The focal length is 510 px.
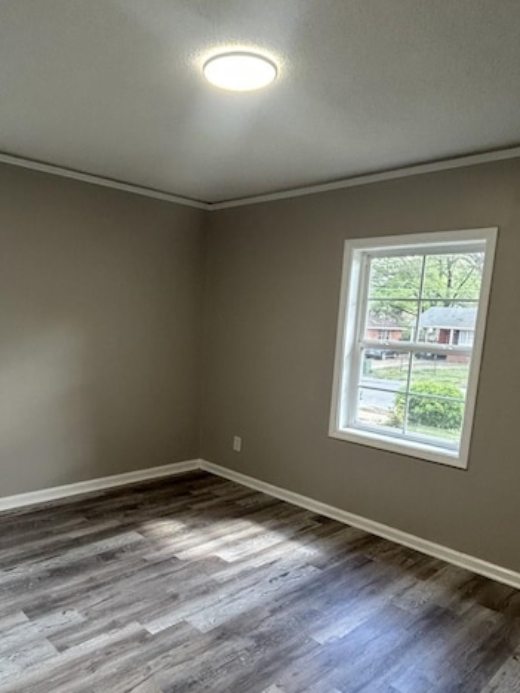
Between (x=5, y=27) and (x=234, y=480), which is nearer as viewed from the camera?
(x=5, y=27)

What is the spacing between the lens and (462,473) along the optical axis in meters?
3.30

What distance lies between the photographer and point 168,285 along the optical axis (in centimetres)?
469

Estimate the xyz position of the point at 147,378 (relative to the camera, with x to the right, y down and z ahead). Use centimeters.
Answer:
(-105, 33, 459)

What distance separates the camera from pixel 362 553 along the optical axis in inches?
131

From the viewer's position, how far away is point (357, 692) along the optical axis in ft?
6.55

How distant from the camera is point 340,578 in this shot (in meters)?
2.95

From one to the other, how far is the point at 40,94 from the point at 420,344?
271 centimetres

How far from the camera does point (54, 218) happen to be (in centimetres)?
388

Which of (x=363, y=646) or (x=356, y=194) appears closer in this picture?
(x=363, y=646)

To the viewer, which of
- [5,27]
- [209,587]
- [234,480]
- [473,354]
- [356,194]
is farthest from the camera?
[234,480]

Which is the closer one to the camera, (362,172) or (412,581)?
(412,581)

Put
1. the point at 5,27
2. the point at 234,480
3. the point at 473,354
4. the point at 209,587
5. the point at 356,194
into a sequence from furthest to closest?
1. the point at 234,480
2. the point at 356,194
3. the point at 473,354
4. the point at 209,587
5. the point at 5,27

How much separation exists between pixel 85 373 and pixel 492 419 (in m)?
3.03

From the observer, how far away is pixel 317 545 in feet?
11.1

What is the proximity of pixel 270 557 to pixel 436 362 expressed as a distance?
5.66 feet

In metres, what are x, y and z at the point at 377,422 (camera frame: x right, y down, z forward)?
(0.88, 0.62, 3.90)

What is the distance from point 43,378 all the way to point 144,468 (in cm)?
132

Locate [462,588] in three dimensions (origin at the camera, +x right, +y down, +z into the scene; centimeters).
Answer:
(119, 146, 294)

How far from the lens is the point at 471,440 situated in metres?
3.27

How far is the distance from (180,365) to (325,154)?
2305 mm

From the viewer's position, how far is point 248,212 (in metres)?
4.66

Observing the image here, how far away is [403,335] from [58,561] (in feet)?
9.09
